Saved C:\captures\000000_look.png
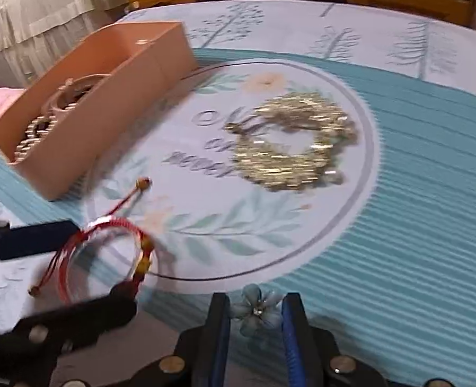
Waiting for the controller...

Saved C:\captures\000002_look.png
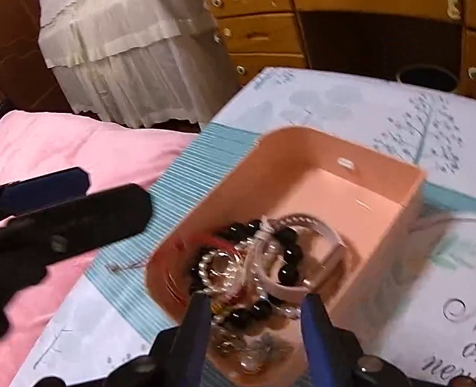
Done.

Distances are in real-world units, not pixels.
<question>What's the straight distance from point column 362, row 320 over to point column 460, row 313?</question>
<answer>approx. 6.8 centimetres</answer>
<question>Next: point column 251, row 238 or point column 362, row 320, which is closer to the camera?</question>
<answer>point column 362, row 320</answer>
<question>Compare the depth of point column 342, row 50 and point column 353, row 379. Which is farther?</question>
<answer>point column 342, row 50</answer>
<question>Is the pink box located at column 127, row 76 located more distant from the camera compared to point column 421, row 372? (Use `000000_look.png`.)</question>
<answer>yes</answer>
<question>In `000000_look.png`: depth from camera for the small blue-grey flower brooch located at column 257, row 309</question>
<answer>approx. 12.8 centimetres</answer>
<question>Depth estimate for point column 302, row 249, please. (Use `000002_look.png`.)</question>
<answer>approx. 23.4 centimetres</answer>
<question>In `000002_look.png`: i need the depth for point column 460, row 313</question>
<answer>approx. 16.4 centimetres</answer>
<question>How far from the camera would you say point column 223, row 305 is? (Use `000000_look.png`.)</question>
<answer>approx. 10.7 centimetres</answer>
